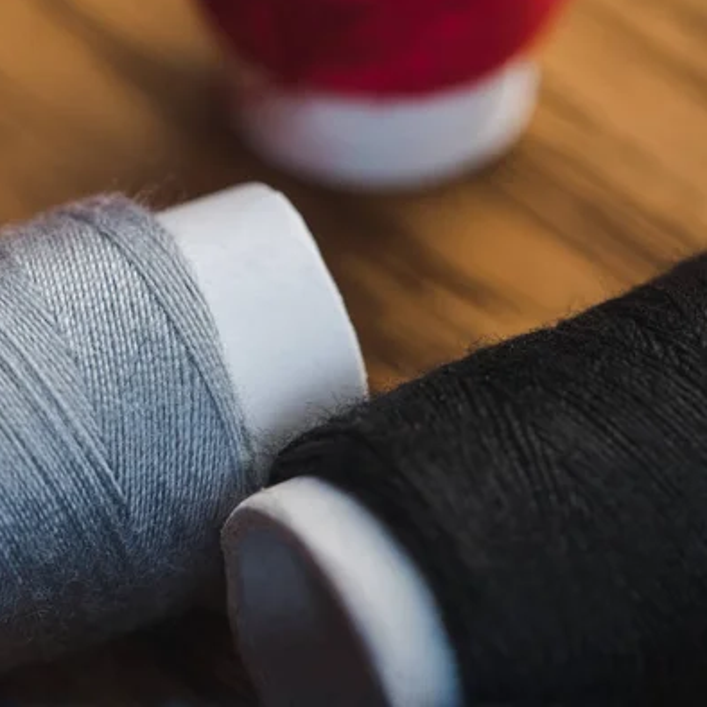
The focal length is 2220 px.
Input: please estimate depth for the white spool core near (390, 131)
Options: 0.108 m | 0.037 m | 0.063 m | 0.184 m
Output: 0.184 m
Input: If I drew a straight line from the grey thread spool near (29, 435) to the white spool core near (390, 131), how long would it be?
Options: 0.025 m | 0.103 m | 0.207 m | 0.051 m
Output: 0.051 m
